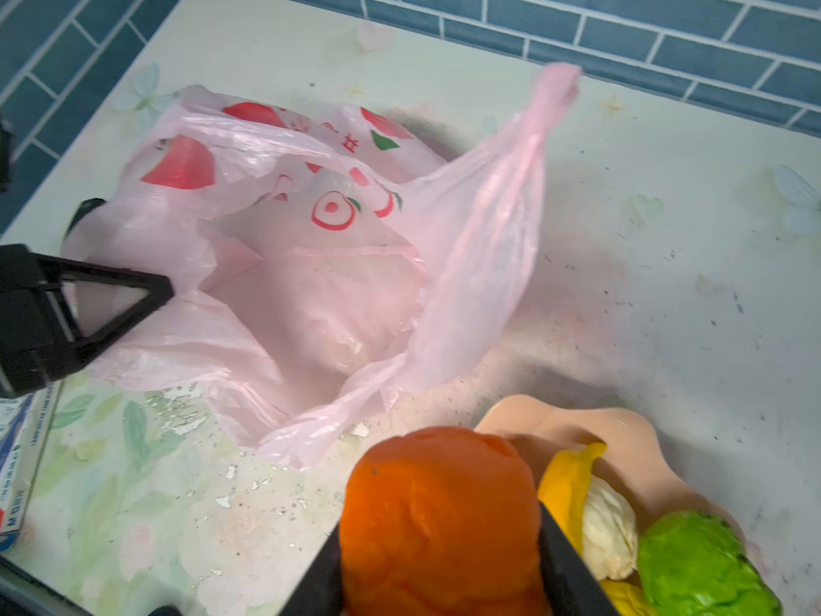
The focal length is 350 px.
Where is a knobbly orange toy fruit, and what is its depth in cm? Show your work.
Location: (440, 522)
Edges: (340, 521), (540, 521)
Apparent size = 540 - 340 = 200 px
True size: about 4.3 cm
Depth = focal length * true size / apparent size = 350 * 4.3 / 200 = 7.5 cm
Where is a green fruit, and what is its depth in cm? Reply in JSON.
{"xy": [700, 578], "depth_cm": 21.0}
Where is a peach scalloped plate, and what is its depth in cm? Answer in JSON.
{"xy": [543, 428], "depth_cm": 29.8}
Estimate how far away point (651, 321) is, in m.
0.36
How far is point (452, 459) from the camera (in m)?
0.08
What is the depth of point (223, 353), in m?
0.27
